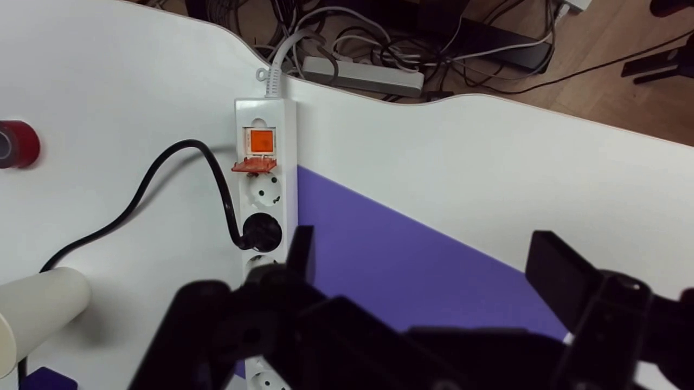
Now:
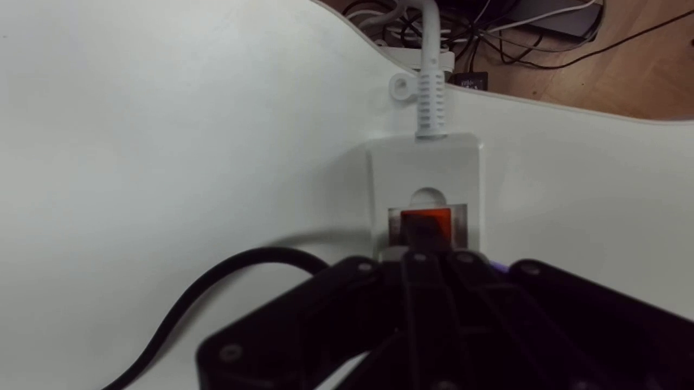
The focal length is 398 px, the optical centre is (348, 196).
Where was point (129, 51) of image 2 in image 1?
[142, 49]
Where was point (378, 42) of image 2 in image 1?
[364, 61]
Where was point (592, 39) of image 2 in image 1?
[542, 71]
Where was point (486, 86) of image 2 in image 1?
hidden
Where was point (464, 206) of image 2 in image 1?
[274, 128]
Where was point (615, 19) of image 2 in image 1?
[566, 56]
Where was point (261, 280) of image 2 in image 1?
[195, 171]
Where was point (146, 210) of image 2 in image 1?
[142, 129]
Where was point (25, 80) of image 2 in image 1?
[93, 59]
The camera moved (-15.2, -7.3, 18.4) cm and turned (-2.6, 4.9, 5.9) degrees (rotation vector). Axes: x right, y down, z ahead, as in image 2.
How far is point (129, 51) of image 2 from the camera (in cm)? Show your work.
Match in image 1: (142, 49)
Lens distortion: small
With the camera's turn undone = (142, 49) rotated by (2.6, -4.9, -5.9) degrees = (76, 45)
Shift in x = 76 - 129 = -53 px
Pixels from centre = 76 - 348 = -272 px
Depth = (focal length * move right - pixels from centre * move ahead) / shift = (398 * (-15.2) - (-272) * 18.4) / (-53) = (-6049.6 - (-5004.8)) / (-53) = -1044.8 / (-53) = 19.7 cm
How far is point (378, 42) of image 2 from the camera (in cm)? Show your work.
Match in image 1: (364, 61)
Lens distortion: small
With the camera's turn undone = (364, 61) rotated by (2.6, -4.9, -5.9) degrees = (315, 41)
Shift in x = 315 - 378 = -63 px
Pixels from centre = 315 - 348 = -33 px
Depth = (focal length * move right - pixels from centre * move ahead) / shift = (398 * (-15.2) - (-33) * 18.4) / (-63) = (-6049.6 - (-607.2)) / (-63) = -5442.4 / (-63) = 86.4 cm
